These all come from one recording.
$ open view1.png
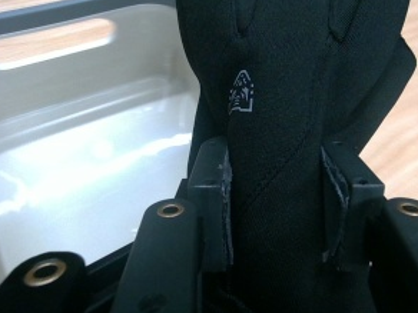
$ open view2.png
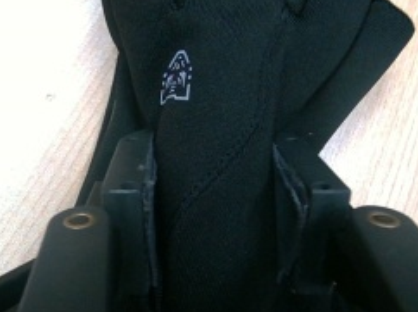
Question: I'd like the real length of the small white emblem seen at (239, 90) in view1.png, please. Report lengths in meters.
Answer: 0.013m

